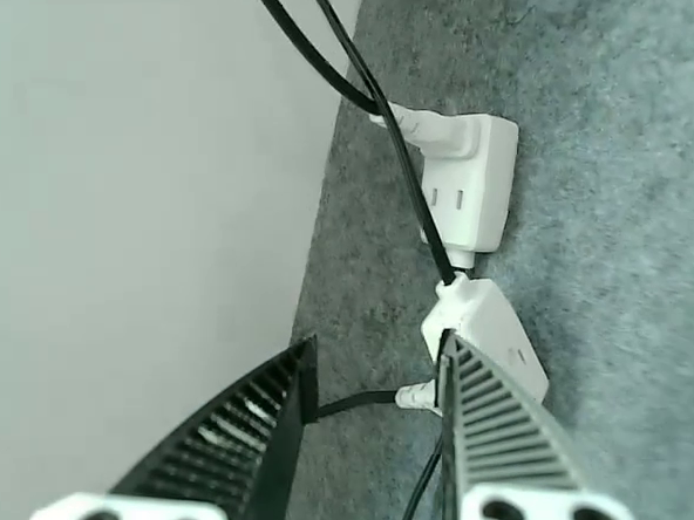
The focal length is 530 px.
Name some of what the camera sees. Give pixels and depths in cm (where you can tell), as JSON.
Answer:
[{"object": "pale wall", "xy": [126, 220], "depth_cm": 29.0}, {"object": "white outlet block", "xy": [480, 162]}, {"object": "white plug", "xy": [433, 129], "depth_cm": 19.6}]

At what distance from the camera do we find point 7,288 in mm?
269

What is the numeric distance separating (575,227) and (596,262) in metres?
0.01

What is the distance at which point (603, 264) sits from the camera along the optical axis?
0.563ft

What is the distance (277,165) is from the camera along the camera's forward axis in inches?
12.71

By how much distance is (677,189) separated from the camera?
0.509 ft

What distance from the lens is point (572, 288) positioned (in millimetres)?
179

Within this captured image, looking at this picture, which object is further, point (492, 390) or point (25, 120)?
point (25, 120)

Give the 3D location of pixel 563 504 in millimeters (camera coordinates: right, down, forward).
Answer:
(30, 34, 74)

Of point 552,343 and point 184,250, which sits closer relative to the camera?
point 552,343

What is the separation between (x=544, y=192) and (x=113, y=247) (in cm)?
22.3

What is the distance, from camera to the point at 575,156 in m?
0.18

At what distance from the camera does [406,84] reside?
0.26 meters

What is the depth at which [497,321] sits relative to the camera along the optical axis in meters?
0.18

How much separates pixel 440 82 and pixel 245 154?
127mm

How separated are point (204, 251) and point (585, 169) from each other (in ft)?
0.71

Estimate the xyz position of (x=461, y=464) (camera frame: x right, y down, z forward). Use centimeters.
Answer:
(1.9, 3.3, 8.6)
